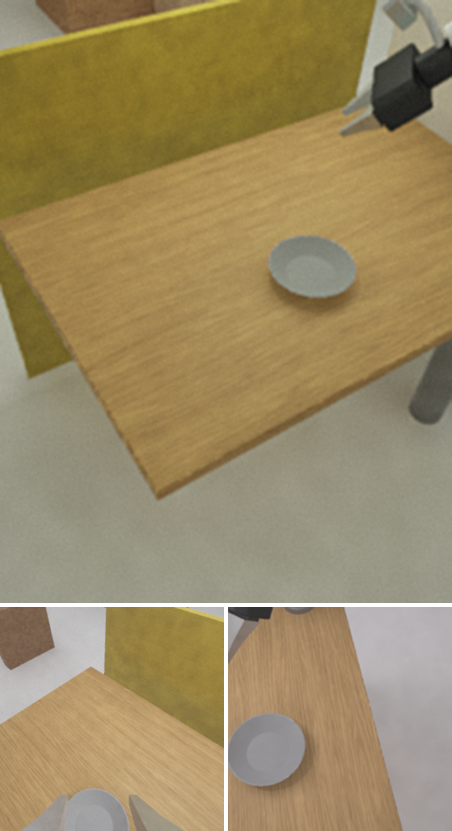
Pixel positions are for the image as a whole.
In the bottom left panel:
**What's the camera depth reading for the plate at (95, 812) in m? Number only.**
0.415

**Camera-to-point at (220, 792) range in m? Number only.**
0.477

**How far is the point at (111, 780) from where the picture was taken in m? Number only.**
0.468

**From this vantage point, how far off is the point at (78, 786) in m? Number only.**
0.450

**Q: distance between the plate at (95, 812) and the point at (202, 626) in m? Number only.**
0.549

